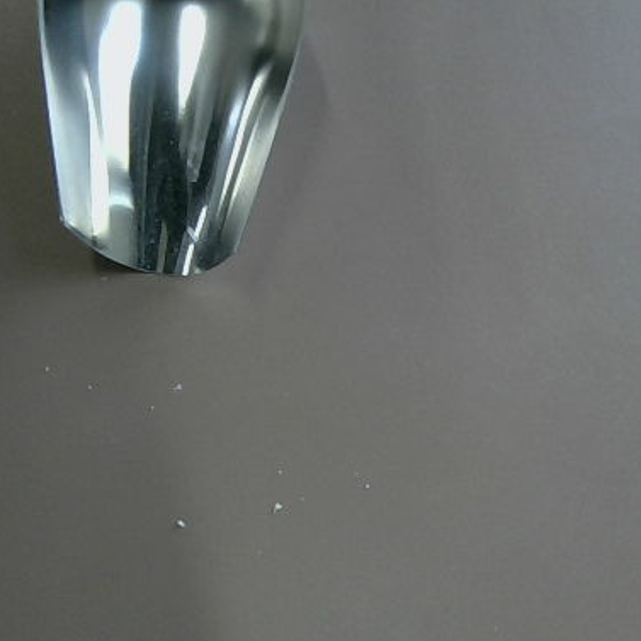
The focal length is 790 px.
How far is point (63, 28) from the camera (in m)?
0.299
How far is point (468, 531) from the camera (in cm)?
32.6
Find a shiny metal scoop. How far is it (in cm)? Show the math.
Pixel: (172, 4)
Edges: (48, 89), (286, 89)
Apparent size = 286 - 48 = 238 px
Actual size ~ 9.2 cm
Distance = focal length * actual size / apparent size = 790 * 9.2 / 238 = 30.5 cm
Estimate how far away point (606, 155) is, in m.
0.334
